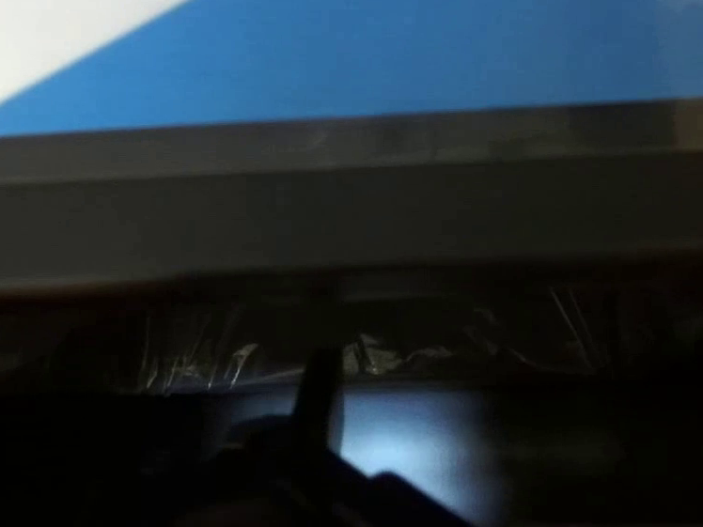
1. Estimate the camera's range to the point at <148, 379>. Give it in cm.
It's about 49.6 centimeters away.
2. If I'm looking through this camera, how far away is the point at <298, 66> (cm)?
Maybe 10.4 centimeters.
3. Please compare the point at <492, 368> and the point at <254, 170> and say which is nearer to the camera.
The closer one is the point at <254, 170>.
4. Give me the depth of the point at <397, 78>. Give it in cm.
It's roughly 10.2 centimeters from the lens.
